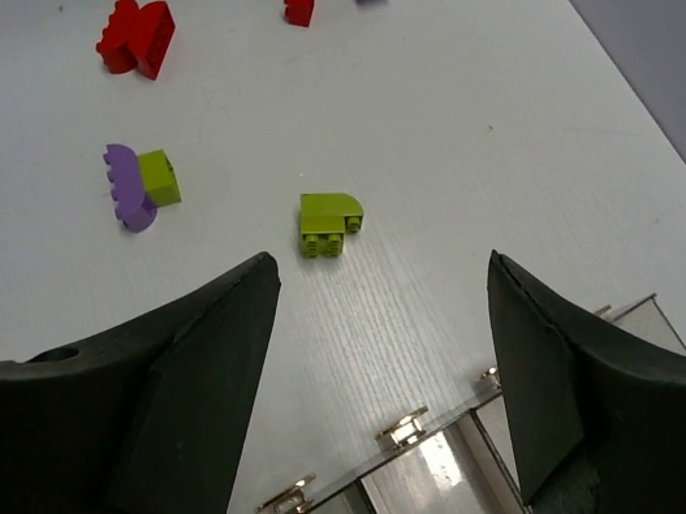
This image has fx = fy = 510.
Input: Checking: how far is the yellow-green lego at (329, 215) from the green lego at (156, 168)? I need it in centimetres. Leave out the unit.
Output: 13.6
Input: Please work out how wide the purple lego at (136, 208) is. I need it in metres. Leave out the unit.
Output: 0.023
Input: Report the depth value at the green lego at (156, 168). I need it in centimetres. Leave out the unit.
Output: 38.2
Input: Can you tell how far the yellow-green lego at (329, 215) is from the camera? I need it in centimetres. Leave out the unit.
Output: 37.7
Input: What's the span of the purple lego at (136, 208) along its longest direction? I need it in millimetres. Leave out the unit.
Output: 69
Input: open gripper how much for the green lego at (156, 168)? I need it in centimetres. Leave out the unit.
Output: 2.3
